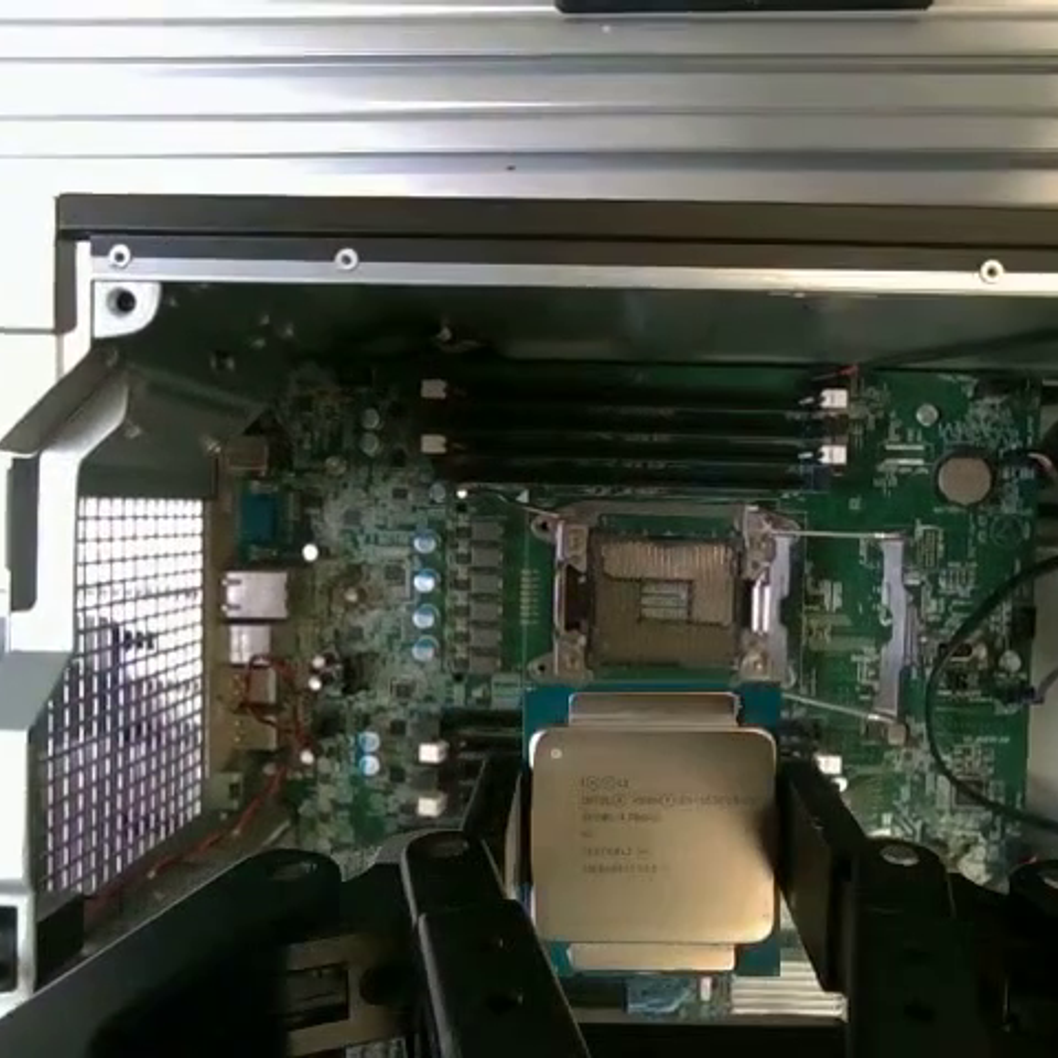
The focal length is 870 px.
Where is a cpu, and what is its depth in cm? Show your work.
Position in the image: (655, 834)
Edge pixels: (652, 693), (652, 970)
Apparent size = 970 - 693 = 277 px
Real size ≈ 4.2 cm
Distance = focal length × real size / apparent size = 870 × 4.2 / 277 = 13.2 cm
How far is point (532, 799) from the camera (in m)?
0.13
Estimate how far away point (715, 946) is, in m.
0.13
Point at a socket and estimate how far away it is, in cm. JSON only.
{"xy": [668, 602], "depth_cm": 33.3}
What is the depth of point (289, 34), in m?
0.36
